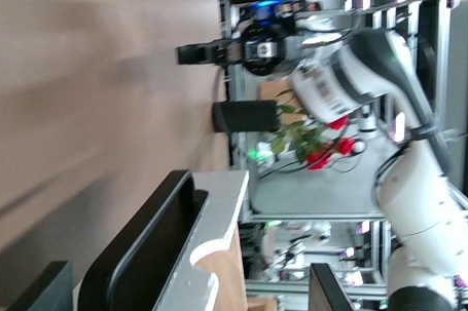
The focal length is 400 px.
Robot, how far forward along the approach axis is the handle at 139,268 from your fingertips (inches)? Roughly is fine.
2

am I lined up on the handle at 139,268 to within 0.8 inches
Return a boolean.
false

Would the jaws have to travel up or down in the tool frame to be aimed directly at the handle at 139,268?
down

